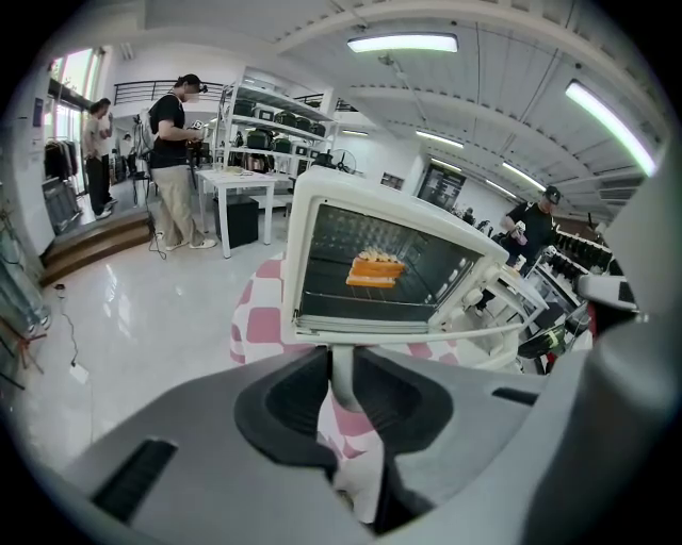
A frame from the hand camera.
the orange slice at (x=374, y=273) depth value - 308 mm
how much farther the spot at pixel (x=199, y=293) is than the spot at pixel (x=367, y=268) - 693 mm
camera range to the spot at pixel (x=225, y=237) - 1292 mm
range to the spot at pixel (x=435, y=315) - 348 mm
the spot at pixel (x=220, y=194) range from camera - 1078 mm
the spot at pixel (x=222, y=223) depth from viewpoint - 1211 mm
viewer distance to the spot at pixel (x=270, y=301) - 336 mm
